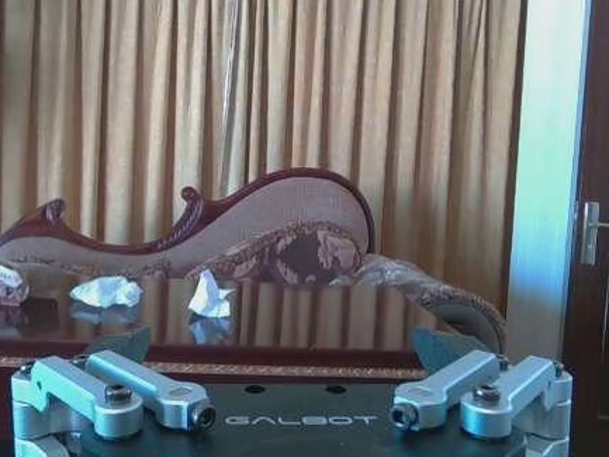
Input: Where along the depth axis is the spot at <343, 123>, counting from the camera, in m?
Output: approximately 2.97 metres
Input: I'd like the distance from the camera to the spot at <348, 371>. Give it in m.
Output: approximately 0.80 metres
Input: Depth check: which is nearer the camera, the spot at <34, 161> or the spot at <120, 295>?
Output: the spot at <120, 295>
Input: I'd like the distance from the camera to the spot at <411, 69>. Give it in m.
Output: approximately 2.99 metres
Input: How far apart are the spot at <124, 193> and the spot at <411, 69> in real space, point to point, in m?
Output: approximately 1.66 metres
